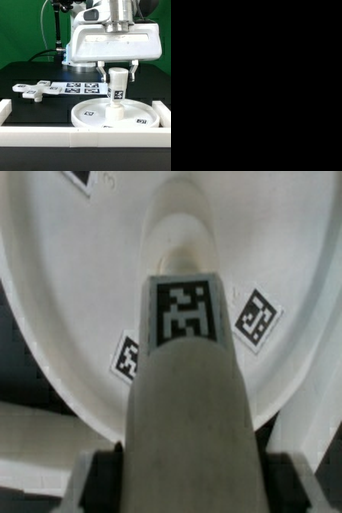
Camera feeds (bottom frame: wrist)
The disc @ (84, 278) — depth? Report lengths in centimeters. Its depth is about 15.0 cm.
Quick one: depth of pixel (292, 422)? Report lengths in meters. Looks like 0.182 m.
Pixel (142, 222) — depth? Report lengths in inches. Estimated at 5.4 in.
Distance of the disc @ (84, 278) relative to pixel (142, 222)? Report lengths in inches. Looks like 1.7 in.
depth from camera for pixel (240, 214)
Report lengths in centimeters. 13.7 cm, roughly.
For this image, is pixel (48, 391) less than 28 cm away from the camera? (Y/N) Y.
